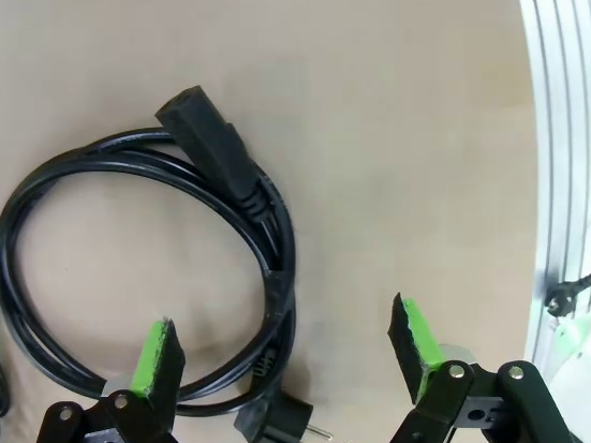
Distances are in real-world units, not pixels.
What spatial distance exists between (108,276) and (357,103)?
14.4cm

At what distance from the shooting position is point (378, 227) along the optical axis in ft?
0.599

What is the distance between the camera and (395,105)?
0.167m

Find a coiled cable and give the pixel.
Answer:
(211, 149)

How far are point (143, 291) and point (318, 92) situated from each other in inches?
4.93

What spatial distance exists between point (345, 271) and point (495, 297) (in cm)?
9.3

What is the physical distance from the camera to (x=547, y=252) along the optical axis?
1.185ft

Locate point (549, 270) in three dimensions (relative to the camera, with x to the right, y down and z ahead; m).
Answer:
(0.284, 0.055, 0.368)

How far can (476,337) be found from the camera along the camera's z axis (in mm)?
207

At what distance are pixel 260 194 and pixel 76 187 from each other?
0.291 ft

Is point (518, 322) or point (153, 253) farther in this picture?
point (518, 322)

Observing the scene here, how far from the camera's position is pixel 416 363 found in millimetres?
110

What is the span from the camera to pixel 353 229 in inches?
7.14

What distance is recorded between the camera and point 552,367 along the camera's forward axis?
402 millimetres

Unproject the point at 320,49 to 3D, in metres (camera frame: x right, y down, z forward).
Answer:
(0.011, -0.075, 0.158)

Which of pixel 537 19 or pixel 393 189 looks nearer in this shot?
pixel 393 189

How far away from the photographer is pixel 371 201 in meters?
0.178

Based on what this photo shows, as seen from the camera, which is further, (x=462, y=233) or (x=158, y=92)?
(x=462, y=233)
